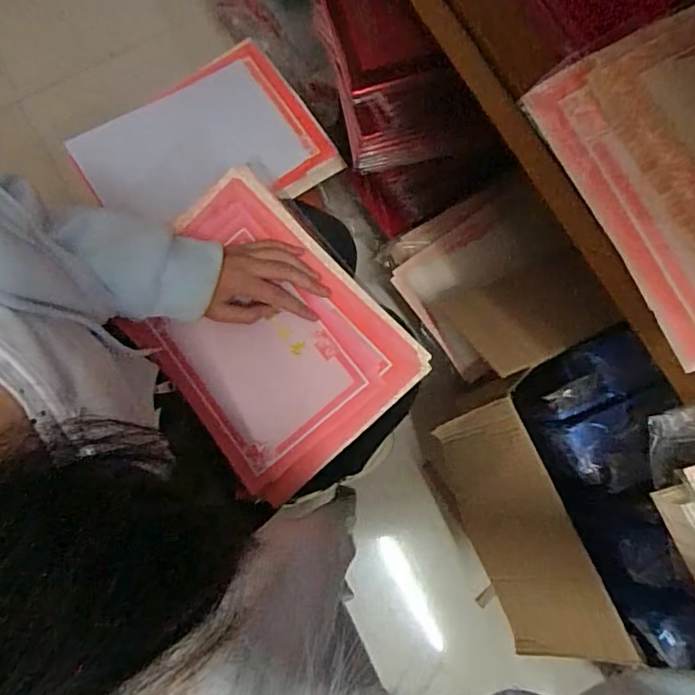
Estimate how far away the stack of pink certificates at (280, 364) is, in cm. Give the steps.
Endpoints: (178, 218), (370, 426)
Real size ≈ 28.7 cm
Apparent size = √((370 - 178)² + (426 - 218)²) = 283 px
Focal length ≈ 530 px
Depth = focal length · real size / apparent size = 530 · 28.7 / 283 = 53.7 cm
